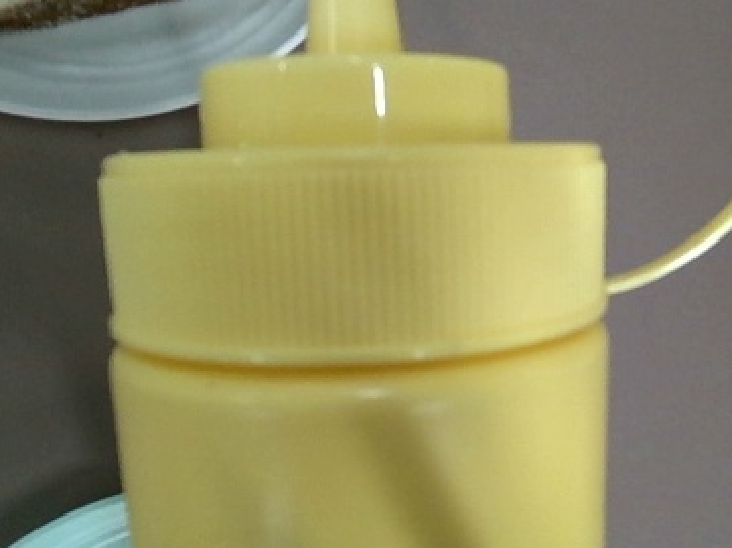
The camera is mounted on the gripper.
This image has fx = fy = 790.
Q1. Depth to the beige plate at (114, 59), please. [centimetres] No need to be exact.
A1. around 27 centimetres

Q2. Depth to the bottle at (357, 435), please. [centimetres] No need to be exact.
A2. around 7 centimetres

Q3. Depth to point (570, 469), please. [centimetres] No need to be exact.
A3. around 8 centimetres

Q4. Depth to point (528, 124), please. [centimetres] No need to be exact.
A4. around 29 centimetres

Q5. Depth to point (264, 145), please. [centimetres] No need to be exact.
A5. around 8 centimetres

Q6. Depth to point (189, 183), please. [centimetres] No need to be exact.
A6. around 7 centimetres

